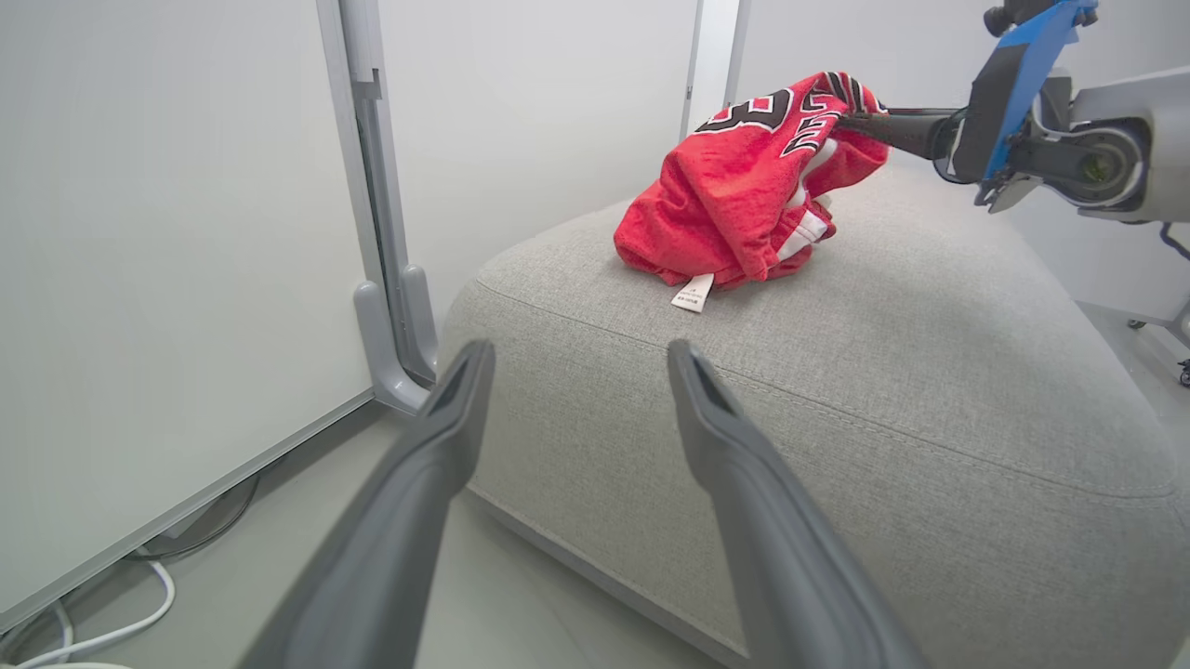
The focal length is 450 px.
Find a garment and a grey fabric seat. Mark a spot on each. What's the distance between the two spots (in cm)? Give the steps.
Garment: pixel (729, 219), depth ≈ 31.4 cm
Grey fabric seat: pixel (923, 373), depth ≈ 27.2 cm
Gap in the image plane ≈ 14.8 cm
Depth gap = 31.4 − 27.2 = 4.2 cm
Straight-line distance = √(gap in the image plane² + depth gap²) = √(14.8² + 4.2²) = 15.4 cm
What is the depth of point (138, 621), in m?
0.44
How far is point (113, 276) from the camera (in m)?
0.38
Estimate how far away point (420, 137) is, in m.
0.62
